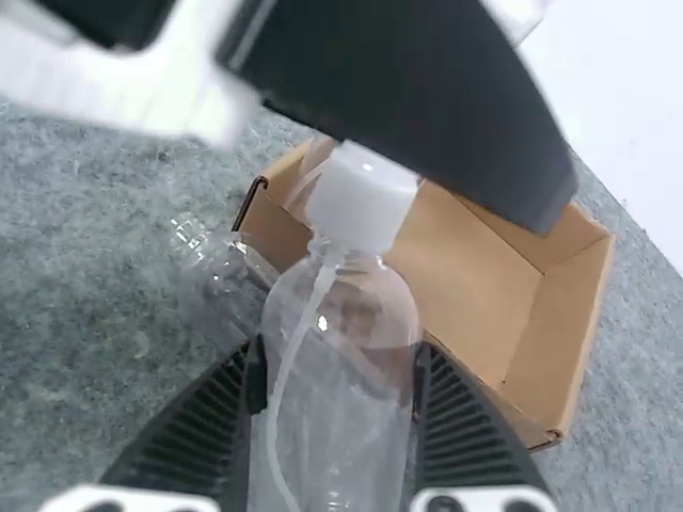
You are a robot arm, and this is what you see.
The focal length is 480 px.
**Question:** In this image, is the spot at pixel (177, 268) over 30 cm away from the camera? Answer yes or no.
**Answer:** No

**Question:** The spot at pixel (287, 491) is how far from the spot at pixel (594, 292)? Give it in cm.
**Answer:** Best guess: 16.9 cm.

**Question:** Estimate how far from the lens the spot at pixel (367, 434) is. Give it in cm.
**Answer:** Roughly 13.2 cm from the viewpoint.

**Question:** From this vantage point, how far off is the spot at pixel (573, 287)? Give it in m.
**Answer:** The spot at pixel (573, 287) sits about 0.248 m away.

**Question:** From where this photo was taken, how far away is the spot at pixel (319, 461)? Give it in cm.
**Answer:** 13.2 cm, roughly.

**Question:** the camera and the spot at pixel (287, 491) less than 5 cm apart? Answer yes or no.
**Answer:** No

